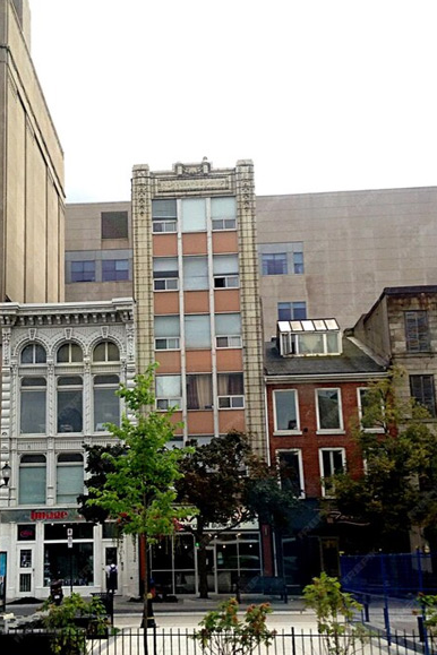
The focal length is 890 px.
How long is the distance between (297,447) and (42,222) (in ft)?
80.7

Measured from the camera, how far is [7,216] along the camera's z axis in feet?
163

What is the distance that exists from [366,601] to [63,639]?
1219cm

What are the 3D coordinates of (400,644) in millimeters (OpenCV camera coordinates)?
(5045, 8802, 24803)

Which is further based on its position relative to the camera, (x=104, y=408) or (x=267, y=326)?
(x=267, y=326)

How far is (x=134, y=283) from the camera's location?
49.8 metres

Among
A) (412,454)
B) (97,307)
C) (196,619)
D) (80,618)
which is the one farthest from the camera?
(97,307)

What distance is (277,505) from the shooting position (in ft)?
135

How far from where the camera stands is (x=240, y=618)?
3195 centimetres

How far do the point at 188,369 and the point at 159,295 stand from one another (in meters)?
4.47

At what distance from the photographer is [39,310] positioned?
158 ft

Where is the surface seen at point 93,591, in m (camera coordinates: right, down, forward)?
(-6.35, 13.39, 45.36)

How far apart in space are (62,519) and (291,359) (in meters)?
15.6

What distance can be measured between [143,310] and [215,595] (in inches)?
617

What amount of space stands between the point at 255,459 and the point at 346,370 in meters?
8.53

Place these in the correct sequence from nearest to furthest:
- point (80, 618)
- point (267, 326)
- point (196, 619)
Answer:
point (80, 618)
point (196, 619)
point (267, 326)

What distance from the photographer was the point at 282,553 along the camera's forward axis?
1784 inches

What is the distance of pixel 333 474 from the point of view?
44329 mm

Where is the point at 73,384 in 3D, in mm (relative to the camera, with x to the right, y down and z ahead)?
(-7845, 3052, 48145)

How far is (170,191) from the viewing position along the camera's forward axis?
5101 cm

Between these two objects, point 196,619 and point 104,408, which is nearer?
point 196,619

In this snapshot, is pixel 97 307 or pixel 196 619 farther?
pixel 97 307

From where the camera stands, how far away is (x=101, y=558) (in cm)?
4592
